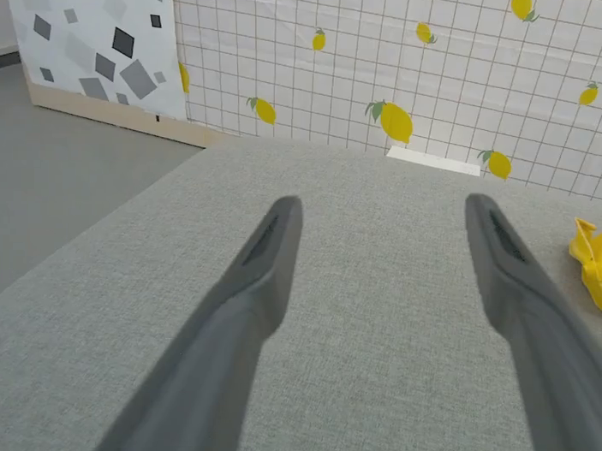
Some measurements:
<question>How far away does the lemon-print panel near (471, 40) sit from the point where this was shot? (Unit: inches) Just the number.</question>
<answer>30.6</answer>
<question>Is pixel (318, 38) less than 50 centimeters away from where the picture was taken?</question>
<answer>No</answer>
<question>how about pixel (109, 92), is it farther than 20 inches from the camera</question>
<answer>Yes</answer>
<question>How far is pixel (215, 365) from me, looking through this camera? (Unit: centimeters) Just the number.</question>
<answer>7.2</answer>
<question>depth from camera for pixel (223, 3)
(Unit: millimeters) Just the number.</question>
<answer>936</answer>
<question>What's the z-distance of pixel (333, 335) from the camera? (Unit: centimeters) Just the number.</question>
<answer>26.8</answer>
